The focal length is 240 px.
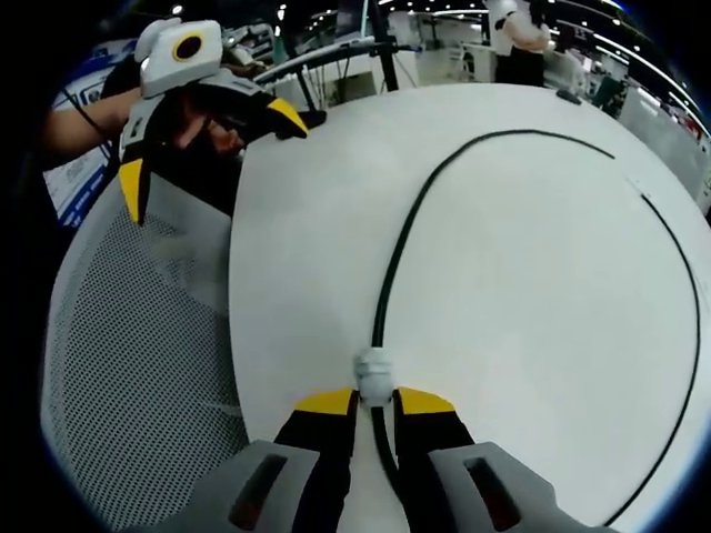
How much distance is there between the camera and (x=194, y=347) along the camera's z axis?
0.159 m

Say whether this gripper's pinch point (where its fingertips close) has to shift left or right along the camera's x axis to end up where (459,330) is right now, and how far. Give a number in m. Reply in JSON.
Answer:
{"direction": "right", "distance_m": 0.054}

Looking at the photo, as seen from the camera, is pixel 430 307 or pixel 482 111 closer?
pixel 430 307

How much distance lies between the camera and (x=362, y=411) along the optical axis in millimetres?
120

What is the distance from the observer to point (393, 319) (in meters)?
0.148

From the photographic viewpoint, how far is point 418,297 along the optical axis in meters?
0.152

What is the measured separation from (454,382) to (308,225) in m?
0.176

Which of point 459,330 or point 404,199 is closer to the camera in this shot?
point 459,330

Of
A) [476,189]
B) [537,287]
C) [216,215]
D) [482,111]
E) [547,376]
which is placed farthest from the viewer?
[482,111]

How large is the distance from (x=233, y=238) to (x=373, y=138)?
0.224 metres

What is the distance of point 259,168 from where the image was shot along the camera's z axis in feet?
1.027

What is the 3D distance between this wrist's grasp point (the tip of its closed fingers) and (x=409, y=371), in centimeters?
2.2

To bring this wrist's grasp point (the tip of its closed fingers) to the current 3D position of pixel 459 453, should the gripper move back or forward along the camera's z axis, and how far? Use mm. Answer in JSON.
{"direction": "back", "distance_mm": 76}

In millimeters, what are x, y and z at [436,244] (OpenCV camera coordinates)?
(53, -24, 172)

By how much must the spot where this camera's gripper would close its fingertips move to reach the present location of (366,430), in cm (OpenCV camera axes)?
(-0.4, 2.6, -1.2)

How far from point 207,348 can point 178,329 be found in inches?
1.27

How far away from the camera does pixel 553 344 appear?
0.112m

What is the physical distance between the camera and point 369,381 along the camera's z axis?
0.113 meters

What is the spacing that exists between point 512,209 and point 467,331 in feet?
0.410

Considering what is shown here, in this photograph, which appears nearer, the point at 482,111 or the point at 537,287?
the point at 537,287

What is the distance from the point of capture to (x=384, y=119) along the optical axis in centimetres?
32.1

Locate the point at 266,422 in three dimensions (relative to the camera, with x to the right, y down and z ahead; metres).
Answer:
(-0.066, 0.097, 0.124)

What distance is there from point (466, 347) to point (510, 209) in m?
0.133

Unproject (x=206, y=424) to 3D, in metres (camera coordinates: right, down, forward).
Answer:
(-0.129, 0.120, 0.128)

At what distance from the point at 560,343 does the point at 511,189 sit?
0.153m

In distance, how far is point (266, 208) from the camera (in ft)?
0.802

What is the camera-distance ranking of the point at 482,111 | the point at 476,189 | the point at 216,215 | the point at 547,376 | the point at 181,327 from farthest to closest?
the point at 482,111 > the point at 216,215 > the point at 476,189 > the point at 181,327 > the point at 547,376
